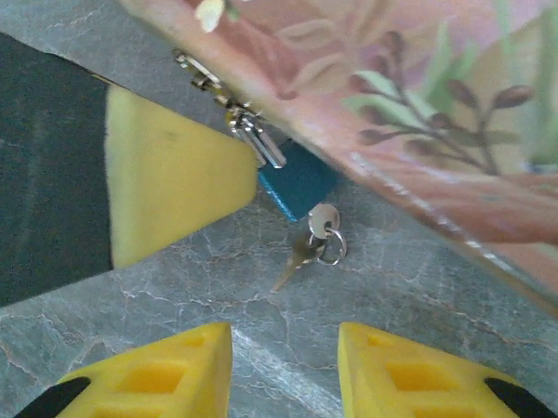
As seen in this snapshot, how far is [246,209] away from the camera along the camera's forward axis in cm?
17.0

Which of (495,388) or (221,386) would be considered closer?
(495,388)

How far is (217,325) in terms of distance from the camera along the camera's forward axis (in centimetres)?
8.7

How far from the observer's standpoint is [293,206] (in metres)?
0.135

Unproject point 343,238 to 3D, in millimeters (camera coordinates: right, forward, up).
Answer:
(26, 147, -12)

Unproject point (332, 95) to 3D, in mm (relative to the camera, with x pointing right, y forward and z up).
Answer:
(10, 65, 21)

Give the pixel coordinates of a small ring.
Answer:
(335, 250)

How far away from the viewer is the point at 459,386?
0.205 ft

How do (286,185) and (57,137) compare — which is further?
(286,185)

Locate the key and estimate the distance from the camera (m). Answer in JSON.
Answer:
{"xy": [304, 241], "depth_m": 0.155}

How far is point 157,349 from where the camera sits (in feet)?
0.250

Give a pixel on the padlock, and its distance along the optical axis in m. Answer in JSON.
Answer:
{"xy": [295, 183], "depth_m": 0.134}

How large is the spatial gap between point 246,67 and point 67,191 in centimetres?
4.2

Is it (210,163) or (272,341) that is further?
(272,341)

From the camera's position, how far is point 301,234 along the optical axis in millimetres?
156

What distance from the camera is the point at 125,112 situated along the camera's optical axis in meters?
0.071

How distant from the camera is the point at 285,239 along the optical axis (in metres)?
0.159

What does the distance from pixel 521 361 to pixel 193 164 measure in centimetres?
11.9

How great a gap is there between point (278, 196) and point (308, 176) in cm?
1.5

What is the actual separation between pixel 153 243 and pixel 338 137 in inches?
1.79
